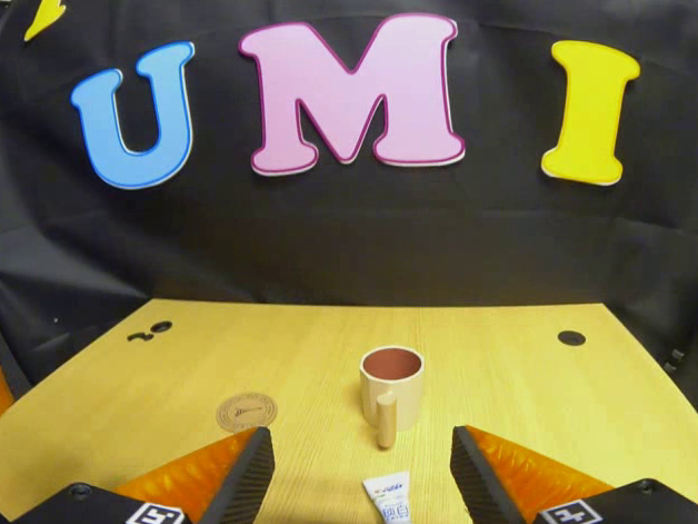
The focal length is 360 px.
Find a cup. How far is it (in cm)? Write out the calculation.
Position in the image: (389, 366)
Opposite edges: (362, 388), (421, 388)
Span in pixels = 421 - 362 = 59 px
Actual span ≈ 6.9 cm
Distance = focal length × actual span / span in pixels = 360 × 6.9 / 59 = 42.1 cm
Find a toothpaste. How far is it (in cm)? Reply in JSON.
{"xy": [385, 488], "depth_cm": 31.0}
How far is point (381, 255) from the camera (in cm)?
66.7
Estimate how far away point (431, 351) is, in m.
0.586
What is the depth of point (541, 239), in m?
0.606
